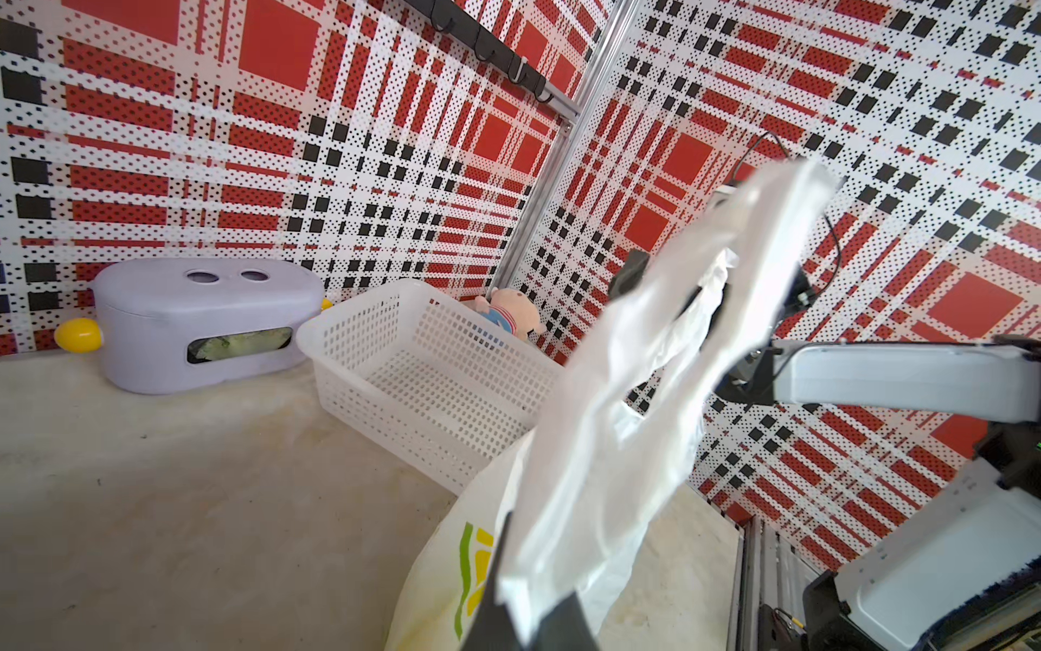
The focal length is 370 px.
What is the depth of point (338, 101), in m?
0.467
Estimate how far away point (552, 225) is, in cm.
88.9
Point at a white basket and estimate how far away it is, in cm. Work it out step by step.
Position in the image: (428, 378)
Edge pixels: (374, 441), (462, 305)
Apparent size = sqrt((462 - 374)^2 + (441 - 305)^2) = 162 px
Real size: about 24.8 cm
Depth = focal length * real size / apparent size = 370 * 24.8 / 162 = 56.6 cm
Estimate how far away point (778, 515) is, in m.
0.705
